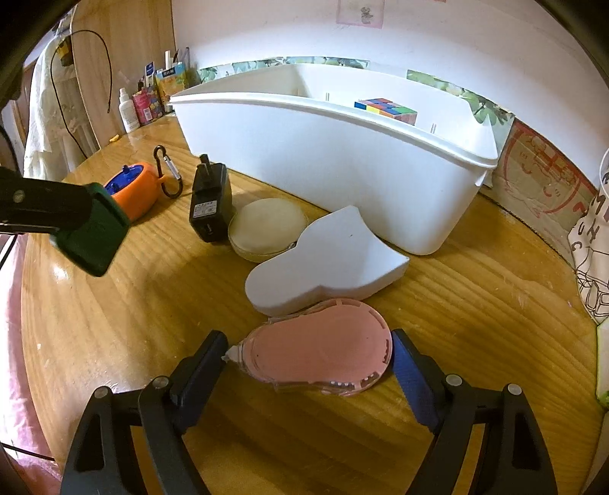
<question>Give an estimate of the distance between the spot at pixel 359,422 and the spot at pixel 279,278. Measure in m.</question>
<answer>My estimate is 0.085 m.</answer>
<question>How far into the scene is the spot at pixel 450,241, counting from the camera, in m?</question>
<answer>0.162 m, roughly.</answer>
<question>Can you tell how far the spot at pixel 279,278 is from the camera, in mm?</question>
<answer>The spot at pixel 279,278 sits about 122 mm away.</answer>
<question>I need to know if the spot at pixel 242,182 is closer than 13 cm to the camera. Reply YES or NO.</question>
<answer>NO</answer>
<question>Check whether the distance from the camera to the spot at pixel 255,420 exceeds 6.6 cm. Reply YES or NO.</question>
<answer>YES</answer>
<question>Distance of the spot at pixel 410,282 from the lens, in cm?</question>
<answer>Estimated at 14.1 cm.</answer>
